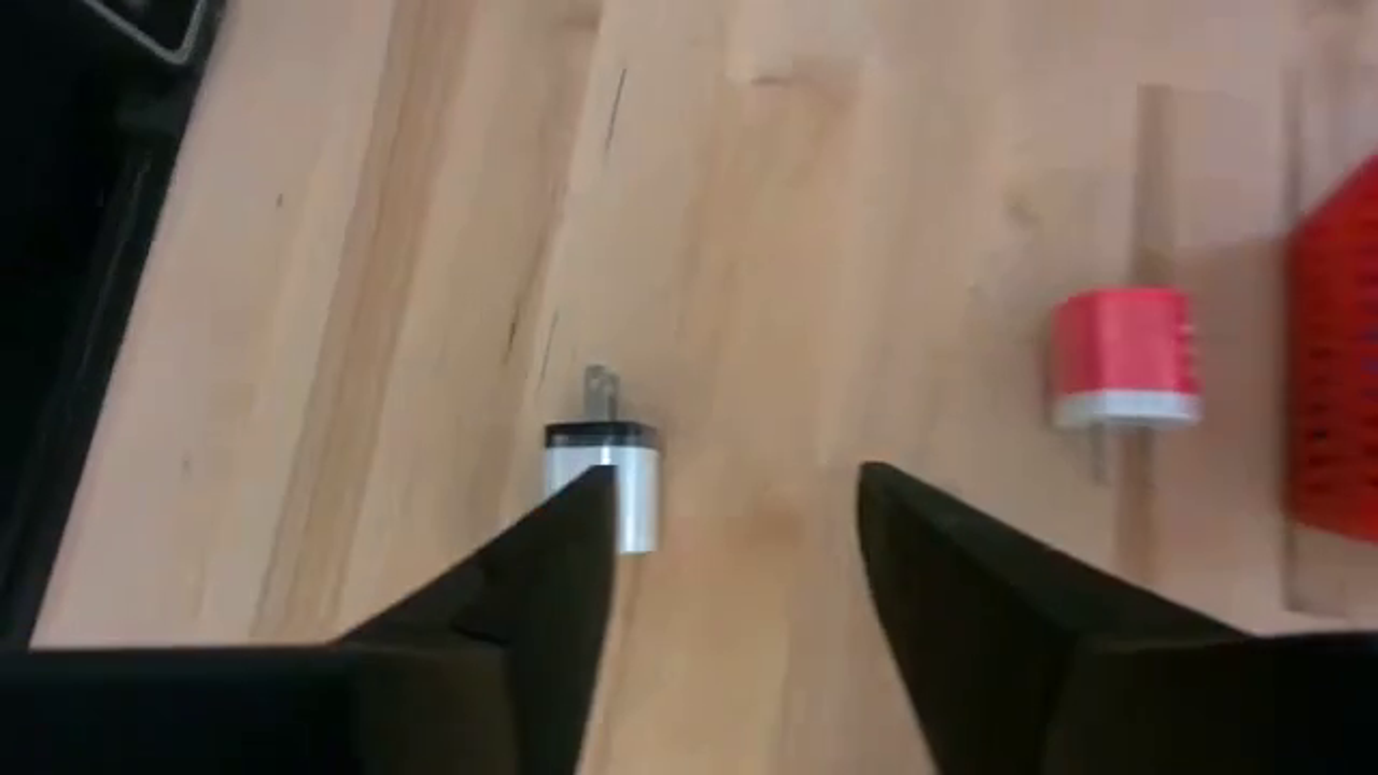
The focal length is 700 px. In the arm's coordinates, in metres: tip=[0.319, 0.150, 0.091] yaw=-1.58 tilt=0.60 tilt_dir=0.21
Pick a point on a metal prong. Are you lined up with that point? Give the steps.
Metal prong: pixel (599, 377)
Going straight down, the gripper lands at: (771, 518)
Gap right in the picture: about -0.051 m
Gap up in the picture: about 0.044 m
Picture right, in the arm's axes = (cos(yaw), sin(yaw)) = (cos(-1.58), sin(-1.58)) = (-0.009, -1.000)
Picture up, in the arm's axes = (-sin(yaw), cos(yaw)) = (1.000, -0.009)
Move = gap right * picture right + gap up * picture up = -0.051 * (-0.009, -1.000) + 0.044 * (1.000, -0.009) = (0.044, 0.051) m
New position = tip + move = (0.319, 0.150) + (0.044, 0.051) = (0.363, 0.201) m
Length of the move = sqrt(0.044^2 + 0.051^2) = 0.067 m
Lined up (within 0.02 m)? 0.067 >= 0.02, so no
